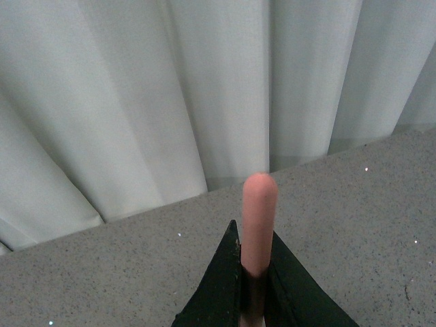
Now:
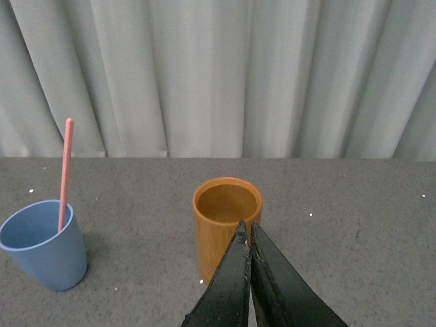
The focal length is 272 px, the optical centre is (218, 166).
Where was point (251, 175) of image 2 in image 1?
hidden
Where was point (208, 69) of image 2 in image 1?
[115, 98]
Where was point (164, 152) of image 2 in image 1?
[95, 218]
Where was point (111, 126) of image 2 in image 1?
out of view
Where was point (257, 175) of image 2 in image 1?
[238, 220]
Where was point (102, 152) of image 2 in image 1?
[2, 250]
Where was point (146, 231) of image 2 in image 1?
out of view
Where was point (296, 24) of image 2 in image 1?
out of view
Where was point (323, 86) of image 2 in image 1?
[298, 66]
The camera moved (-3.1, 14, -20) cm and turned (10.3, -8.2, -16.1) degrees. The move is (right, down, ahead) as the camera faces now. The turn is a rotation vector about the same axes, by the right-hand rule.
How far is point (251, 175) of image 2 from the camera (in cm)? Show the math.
Same point in image 1: hidden, so can't triangulate
Depth ≈ 56.5 cm
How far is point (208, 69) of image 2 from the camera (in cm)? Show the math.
Same point in image 1: (115, 98)
Lens distortion: small
Without the rotation = (115, 98) rotated by (-10.3, 8.2, 16.1) degrees = (174, 131)
Disparity in y = 131 − 69 = 62 px
Pixels from centre = 131 − 166 = -35 px
Depth = (focal length × move down − pixels from centre × move ahead) / disparity = (272 × 14 − (-35) × (-20)) / 62 = (3808 − 700) / 62 = 3108 / 62 = 50.1 cm
